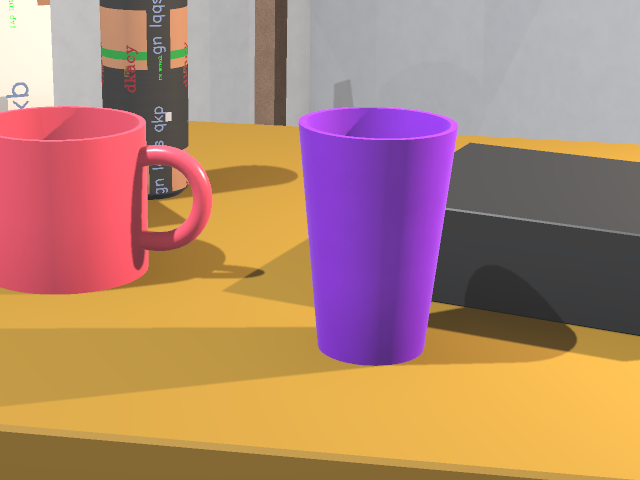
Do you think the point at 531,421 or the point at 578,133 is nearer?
the point at 531,421

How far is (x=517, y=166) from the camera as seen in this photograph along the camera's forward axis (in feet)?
2.349

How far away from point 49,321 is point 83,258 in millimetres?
45

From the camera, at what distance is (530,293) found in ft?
2.052

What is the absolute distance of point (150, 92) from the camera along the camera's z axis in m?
0.795

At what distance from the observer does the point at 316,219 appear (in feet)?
1.830

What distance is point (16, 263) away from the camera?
64.7 centimetres

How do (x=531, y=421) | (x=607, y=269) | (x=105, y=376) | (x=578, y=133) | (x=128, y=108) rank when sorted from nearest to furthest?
(x=531, y=421)
(x=105, y=376)
(x=607, y=269)
(x=128, y=108)
(x=578, y=133)

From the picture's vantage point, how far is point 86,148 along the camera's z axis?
2.070ft

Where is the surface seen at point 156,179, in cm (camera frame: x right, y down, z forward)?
(-10.1, -3.7, 81.1)

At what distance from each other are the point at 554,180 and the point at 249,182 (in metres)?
0.244

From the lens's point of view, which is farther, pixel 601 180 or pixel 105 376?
pixel 601 180

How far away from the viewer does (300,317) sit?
0.624 m

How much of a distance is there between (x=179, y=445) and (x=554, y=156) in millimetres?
331

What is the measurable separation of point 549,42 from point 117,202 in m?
3.199

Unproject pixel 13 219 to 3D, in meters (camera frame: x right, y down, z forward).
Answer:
(-0.149, -0.010, 0.640)

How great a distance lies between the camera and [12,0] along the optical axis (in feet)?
2.253
